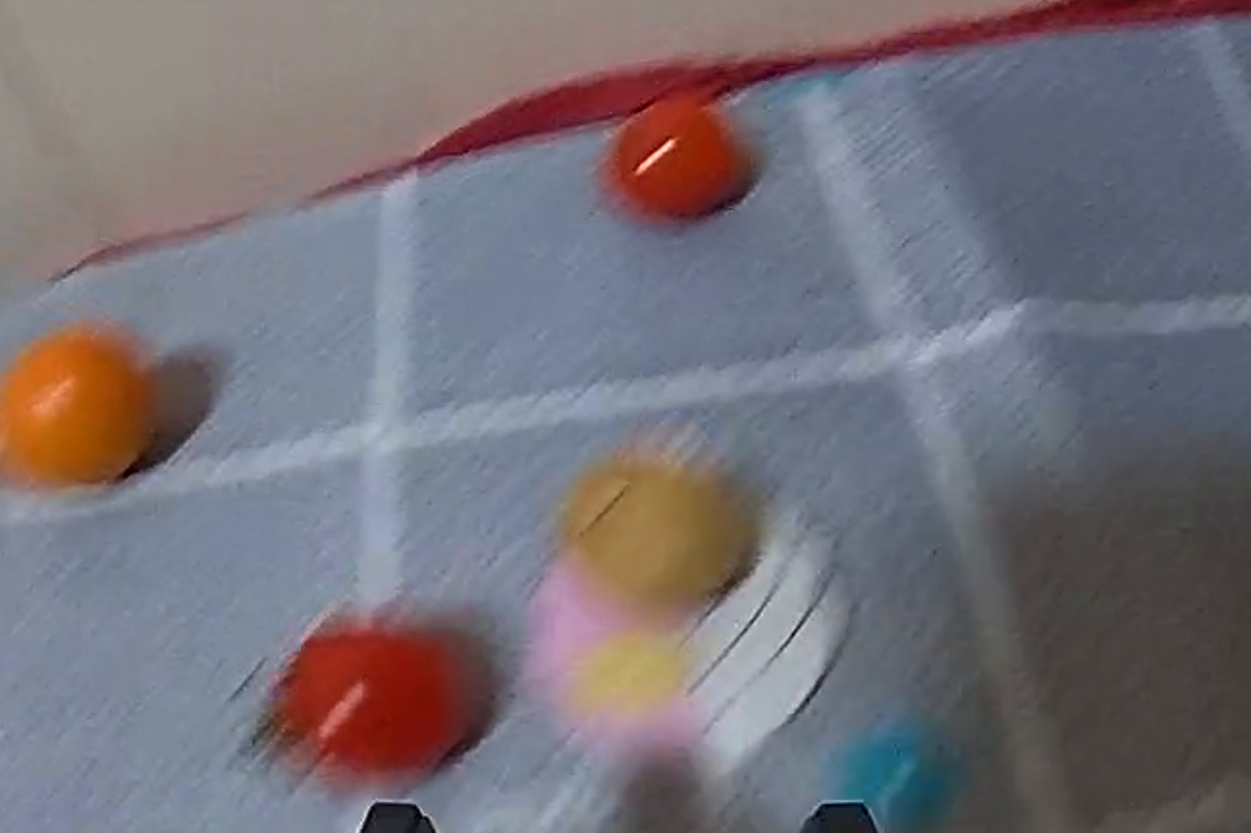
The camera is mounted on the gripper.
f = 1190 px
How wide does the hand have to open to take the tomato at pixel (x=376, y=689)? A rough figure will do. Answer: roughly 32 mm
Depth reading at the tomato at pixel (x=376, y=689)? A rough figure will do. Answer: Its depth is about 177 mm.
